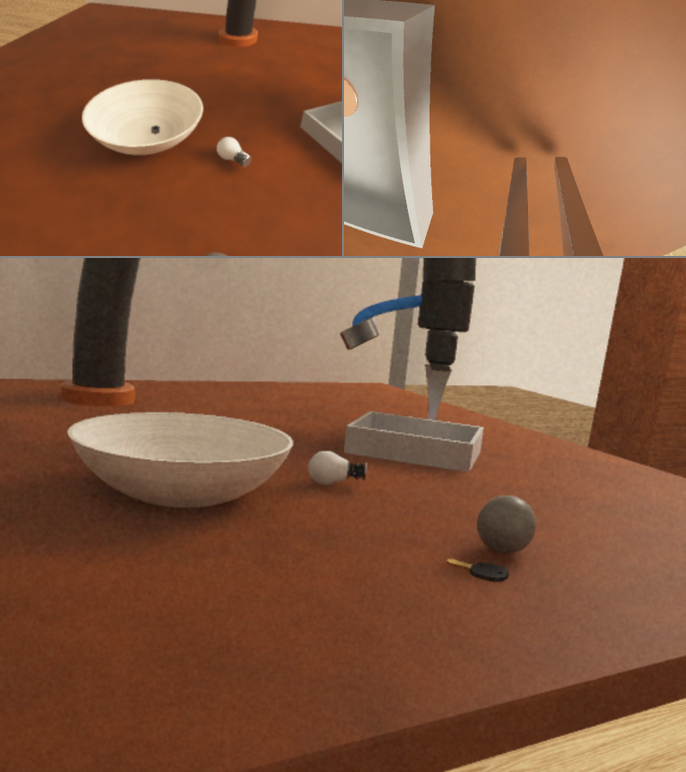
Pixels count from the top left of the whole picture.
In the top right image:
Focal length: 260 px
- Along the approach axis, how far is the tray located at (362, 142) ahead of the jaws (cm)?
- 0.5 cm.
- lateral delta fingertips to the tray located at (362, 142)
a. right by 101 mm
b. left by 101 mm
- b
